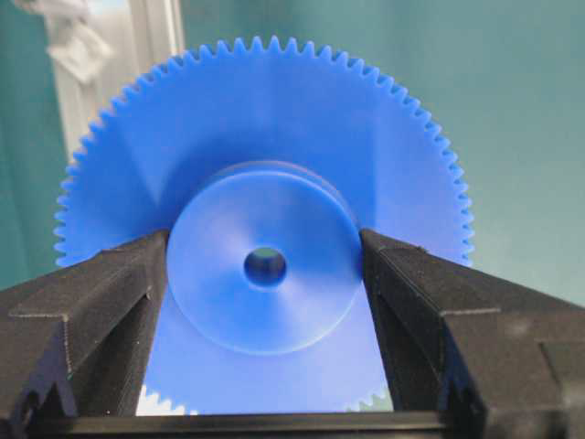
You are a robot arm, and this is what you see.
In the actual world, the spot at pixel (x=407, y=219) is how far from the spot at pixel (x=434, y=216) (millimetres)?
8
In the actual world, the spot at pixel (x=478, y=101) is how far from the spot at pixel (x=378, y=325) (millimetres)?
201
In the actual world, the spot at pixel (x=81, y=110) is how far from the spot at pixel (x=236, y=108) (millimetres)?
157
At what distance from the camera does the spot at pixel (x=236, y=108) appear (millimetres)?
161
